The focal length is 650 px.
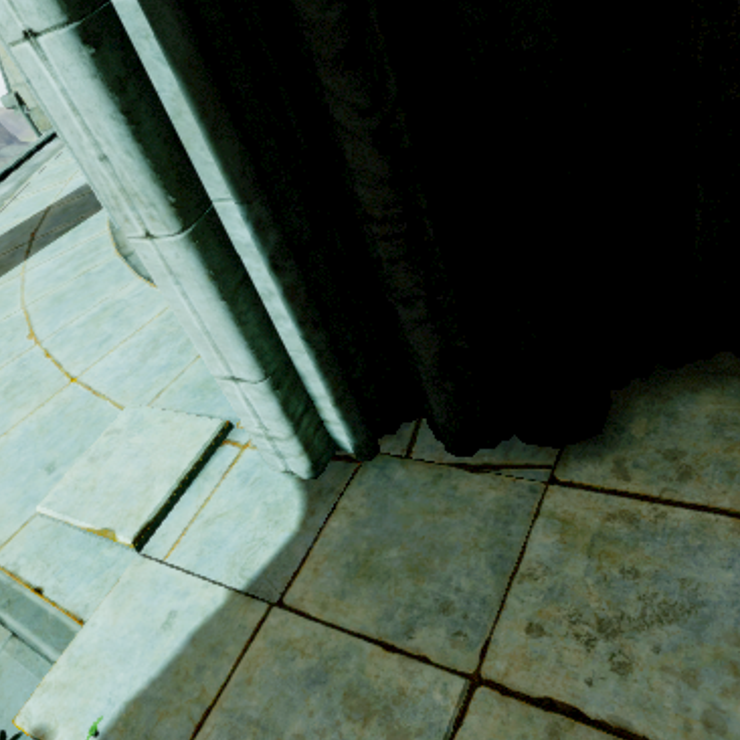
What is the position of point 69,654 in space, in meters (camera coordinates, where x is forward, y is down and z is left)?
(2.48, 1.16, 1.23)

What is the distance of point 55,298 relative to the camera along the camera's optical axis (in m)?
5.35

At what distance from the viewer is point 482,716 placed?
74.9 inches

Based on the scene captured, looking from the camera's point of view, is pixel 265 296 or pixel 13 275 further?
pixel 13 275

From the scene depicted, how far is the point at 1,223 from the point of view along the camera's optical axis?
7.61m

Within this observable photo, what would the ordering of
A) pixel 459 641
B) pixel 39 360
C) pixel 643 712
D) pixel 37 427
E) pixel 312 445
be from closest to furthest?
pixel 643 712
pixel 459 641
pixel 312 445
pixel 37 427
pixel 39 360

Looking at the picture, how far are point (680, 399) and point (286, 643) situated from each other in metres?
1.74

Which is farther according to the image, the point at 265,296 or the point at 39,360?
the point at 39,360

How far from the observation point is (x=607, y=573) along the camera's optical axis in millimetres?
2114

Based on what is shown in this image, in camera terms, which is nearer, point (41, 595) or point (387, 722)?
point (387, 722)

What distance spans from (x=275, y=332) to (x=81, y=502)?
1471mm

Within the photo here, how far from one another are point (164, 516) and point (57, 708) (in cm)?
90

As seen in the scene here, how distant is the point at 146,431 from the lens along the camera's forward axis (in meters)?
3.39

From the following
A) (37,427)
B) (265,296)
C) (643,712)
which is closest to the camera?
(643,712)

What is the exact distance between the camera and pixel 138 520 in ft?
9.47

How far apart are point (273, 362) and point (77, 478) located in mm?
1504

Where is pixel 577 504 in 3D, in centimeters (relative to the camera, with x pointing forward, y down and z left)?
(234, 48, -73)

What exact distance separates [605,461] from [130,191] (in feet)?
6.24

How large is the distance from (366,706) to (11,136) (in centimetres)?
5240

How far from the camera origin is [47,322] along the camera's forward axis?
198 inches

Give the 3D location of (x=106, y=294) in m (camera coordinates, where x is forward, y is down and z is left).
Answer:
(5.07, -0.60, 2.13)

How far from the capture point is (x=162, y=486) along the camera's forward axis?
3.02 meters

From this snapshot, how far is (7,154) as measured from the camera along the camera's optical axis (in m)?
41.7
